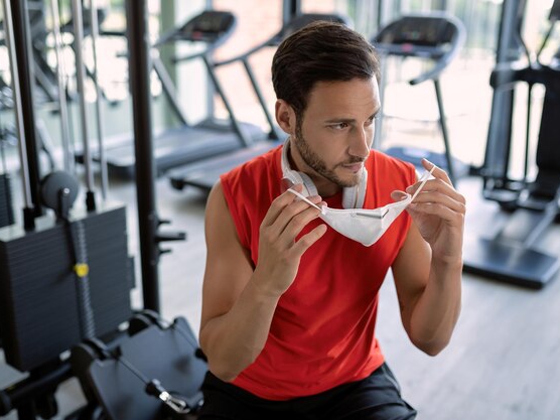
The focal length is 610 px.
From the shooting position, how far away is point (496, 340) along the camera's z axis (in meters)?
2.71

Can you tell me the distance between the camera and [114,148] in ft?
17.1

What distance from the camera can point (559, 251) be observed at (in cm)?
365

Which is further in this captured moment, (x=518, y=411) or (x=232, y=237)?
(x=518, y=411)

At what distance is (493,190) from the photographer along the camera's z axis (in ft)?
13.4

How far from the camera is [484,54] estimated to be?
17.2 feet

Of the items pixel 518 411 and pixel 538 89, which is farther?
pixel 538 89

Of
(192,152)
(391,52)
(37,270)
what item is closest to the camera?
(37,270)

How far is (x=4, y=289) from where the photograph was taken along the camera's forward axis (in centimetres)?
185

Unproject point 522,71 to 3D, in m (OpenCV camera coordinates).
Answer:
(1.45, -0.83, 3.65)

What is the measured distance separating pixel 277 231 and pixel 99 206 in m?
1.20

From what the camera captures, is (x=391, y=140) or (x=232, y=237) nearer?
(x=232, y=237)

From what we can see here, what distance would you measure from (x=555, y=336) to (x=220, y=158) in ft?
9.85

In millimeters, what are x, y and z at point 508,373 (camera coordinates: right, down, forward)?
(924, 661, 2468)

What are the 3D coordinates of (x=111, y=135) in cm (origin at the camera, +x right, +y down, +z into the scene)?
(-165, -73, 593)

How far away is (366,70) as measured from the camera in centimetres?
123

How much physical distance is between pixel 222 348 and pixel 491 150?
402 centimetres

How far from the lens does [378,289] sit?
1.46m

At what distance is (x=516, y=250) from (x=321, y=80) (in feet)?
8.83

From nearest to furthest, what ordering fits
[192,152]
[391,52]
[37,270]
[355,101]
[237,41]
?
[355,101] → [37,270] → [391,52] → [192,152] → [237,41]

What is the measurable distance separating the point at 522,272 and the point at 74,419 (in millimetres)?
2360

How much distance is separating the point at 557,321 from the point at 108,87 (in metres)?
4.69

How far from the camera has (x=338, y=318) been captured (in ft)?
4.62
